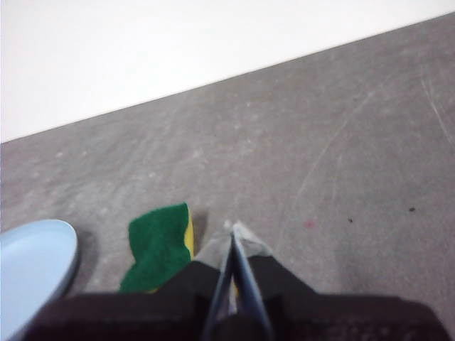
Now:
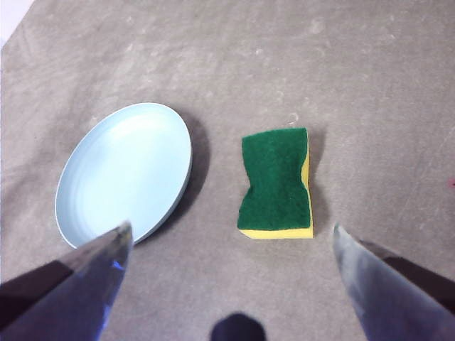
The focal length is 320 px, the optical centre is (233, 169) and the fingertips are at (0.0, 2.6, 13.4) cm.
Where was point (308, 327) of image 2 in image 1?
out of view
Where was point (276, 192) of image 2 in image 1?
[159, 253]
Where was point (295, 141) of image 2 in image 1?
[177, 213]
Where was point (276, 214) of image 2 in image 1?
[158, 271]
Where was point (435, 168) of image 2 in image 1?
[293, 218]
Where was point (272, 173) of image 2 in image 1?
[155, 241]
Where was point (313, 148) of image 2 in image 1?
[197, 226]
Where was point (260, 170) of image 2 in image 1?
[144, 241]
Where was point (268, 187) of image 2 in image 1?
[151, 253]
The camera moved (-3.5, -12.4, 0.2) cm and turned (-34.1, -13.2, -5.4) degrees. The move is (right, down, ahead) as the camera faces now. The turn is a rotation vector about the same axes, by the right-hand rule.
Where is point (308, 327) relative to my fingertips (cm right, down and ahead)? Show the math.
Same point in image 1: out of view, so can't triangulate
Depth ≈ 26.1 cm
Right of the camera = (x - centre x) · depth / focal length = (308 - 233) · 26.1 / 320 = 6.1 cm
Down from the camera = (y - centre y) · depth / focal length = (327 - 169) · 26.1 / 320 = 12.9 cm
Offset = (right, down, depth) - fingertips = (6.1, 12.9, 26.1) - (0.0, 2.6, 13.4) = (6.1, 10.3, 12.7) cm
If I closed now, would that point be between the fingertips? no
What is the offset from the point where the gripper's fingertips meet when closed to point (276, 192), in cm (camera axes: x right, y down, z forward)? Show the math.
Same point in image 1: (159, 253)
Lens distortion: small
Corrected for the turn = (159, 253) rotated by (34.1, 13.2, 5.4) degrees = (237, 52)
Disparity in y = 52 - 192 = -140 px
Pixels from centre = 52 - 169 = -117 px
Depth = (focal length · move down - pixels from centre · move ahead) / disparity = (320 · (-12.4) - (-117) · 0.2) / (-140) = (-3968 - (-23.4)) / (-140) = -3944.6 / (-140) = 28.2 cm
Right of the camera = (x - centre x) · depth / focal length = (276 - 233) · 28.2 / 320 = 3.8 cm
Down from the camera = (y - centre y) · depth / focal length = (192 - 169) · 28.2 / 320 = 2.0 cm
Offset = (right, down, depth) - fingertips = (3.8, 2.0, 28.2) - (0.0, 2.6, 13.4) = (3.8, -0.6, 14.8) cm
If I closed now, would that point be between the fingertips? no
